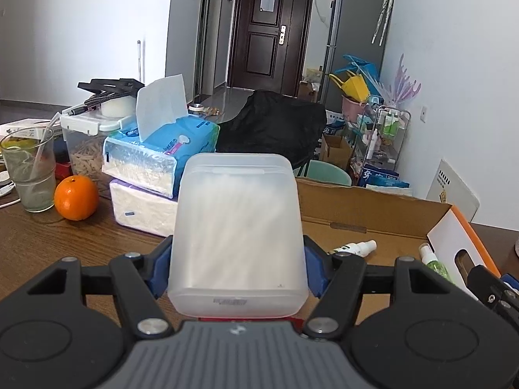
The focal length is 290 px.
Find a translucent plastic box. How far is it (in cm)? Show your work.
Position in the image: (237, 250)
Edges: (174, 234), (302, 236)
Span in the image = √((302 − 174)² + (236 − 234)²) = 128 px
Real span ≈ 5.6 cm
Depth = focal length × real span ÷ span in the image = 290 × 5.6 ÷ 128 = 12.7 cm
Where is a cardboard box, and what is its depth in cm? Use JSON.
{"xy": [336, 151], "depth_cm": 207.6}
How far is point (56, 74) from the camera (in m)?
2.735
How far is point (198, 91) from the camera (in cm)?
365.7
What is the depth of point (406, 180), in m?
1.632
